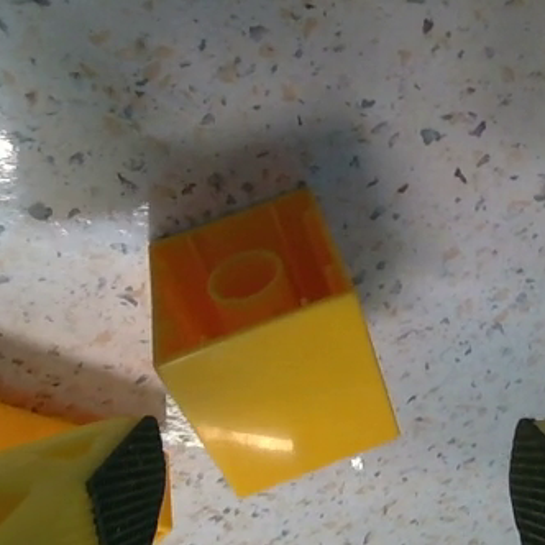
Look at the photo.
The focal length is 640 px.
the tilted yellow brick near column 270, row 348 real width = 31 mm
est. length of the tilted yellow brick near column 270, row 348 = 48 mm
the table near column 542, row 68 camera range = 118 mm
